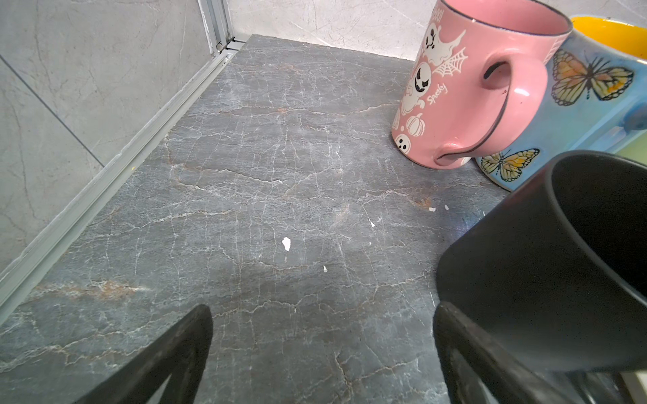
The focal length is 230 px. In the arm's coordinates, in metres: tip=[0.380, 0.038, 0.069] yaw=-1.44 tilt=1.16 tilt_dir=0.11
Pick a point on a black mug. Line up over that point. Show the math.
Black mug: at (544, 272)
Where the gripper would land: (316, 345)
Offset right in the image ≈ 0.088 m
Offset up in the image ≈ 0.013 m
Image right, in the arm's axes = (cos(yaw), sin(yaw)) = (cos(-1.44), sin(-1.44)) = (0.130, -0.991)
Image up, in the arm's axes = (-sin(yaw), cos(yaw)) = (0.991, 0.130)
Move = offset right * image right + offset up * image up = 0.088 * (0.130, -0.991) + 0.013 * (0.991, 0.130) = (0.024, -0.086) m
Target = tip + move = (0.380, 0.038) + (0.024, -0.086) = (0.404, -0.048) m
Distance to move = sqrt(0.024^2 + (-0.086)^2) = 0.089 m
Lined up before the move (within 0.02 m)? 0.089 >= 0.02, so no
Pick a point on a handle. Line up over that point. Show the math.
Handle: at (529, 76)
Where the gripper would land: (316, 345)
Offset right in the image ≈ 0.109 m
Offset up in the image ≈ 0.099 m
Image right, in the arm's axes = (cos(yaw), sin(yaw)) = (cos(-1.44), sin(-1.44)) = (0.130, -0.991)
Image up, in the arm's axes = (-sin(yaw), cos(yaw)) = (0.991, 0.130)
Move = offset right * image right + offset up * image up = 0.109 * (0.130, -0.991) + 0.099 * (0.991, 0.130) = (0.112, -0.095) m
Target = tip + move = (0.380, 0.038) + (0.112, -0.095) = (0.492, -0.057) m
Distance to move = sqrt(0.112^2 + (-0.095)^2) = 0.147 m
Lined up before the move (within 0.02 m)? 0.147 >= 0.02, so no
